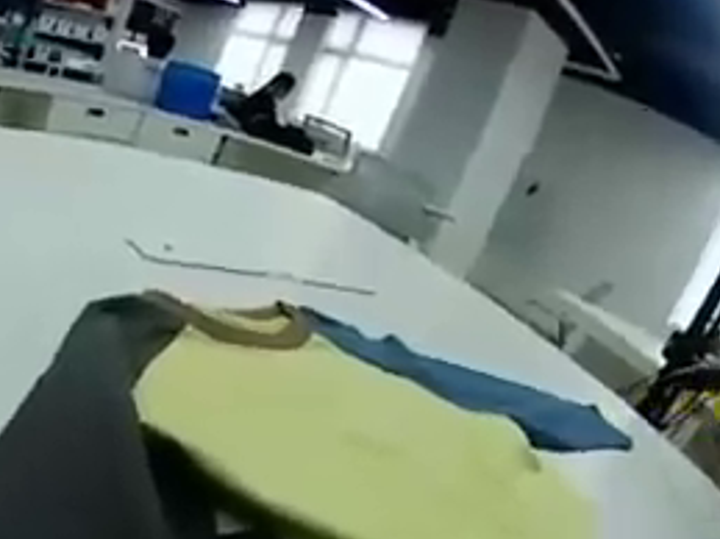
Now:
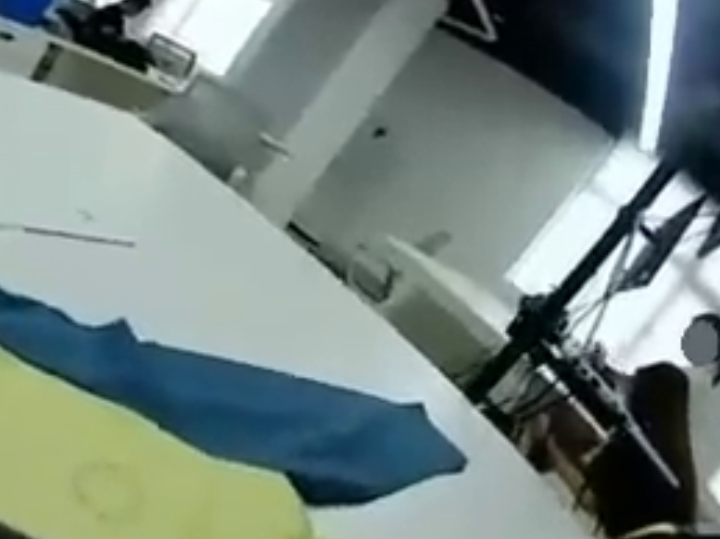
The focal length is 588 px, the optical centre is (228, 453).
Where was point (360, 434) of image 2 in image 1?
[558, 415]
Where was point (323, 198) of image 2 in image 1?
[492, 260]
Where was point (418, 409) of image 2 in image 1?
[593, 408]
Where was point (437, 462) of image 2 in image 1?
[611, 440]
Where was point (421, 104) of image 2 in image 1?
[565, 154]
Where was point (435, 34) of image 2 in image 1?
[564, 82]
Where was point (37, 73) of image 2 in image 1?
[214, 162]
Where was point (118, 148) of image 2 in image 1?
[332, 225]
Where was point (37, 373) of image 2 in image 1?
[360, 361]
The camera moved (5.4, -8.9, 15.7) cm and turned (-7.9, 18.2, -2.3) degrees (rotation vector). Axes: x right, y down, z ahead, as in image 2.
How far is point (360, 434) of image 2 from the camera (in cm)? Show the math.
In image 1: (558, 415)
Lens distortion: too large to triangulate
Depth by eye ≈ 41.8 cm
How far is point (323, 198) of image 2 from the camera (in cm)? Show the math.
In image 1: (492, 260)
Lens distortion: too large to triangulate
Depth by eye ≈ 464.4 cm
